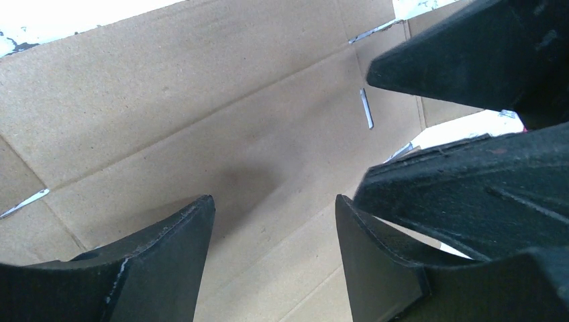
The spot at pixel (112, 233) closer than 9 cm to the lens? Answer yes or no.

No

The spot at pixel (438, 68) closer than 30 cm to the lens? Answer yes or no.

Yes

The spot at pixel (15, 135) closer than 5 cm to the lens? Answer yes or no.

No

The spot at pixel (115, 253) closer than 10 cm to the lens? Answer yes or no.

Yes

The spot at pixel (452, 158) closer than 5 cm to the lens? Answer yes or no.

No

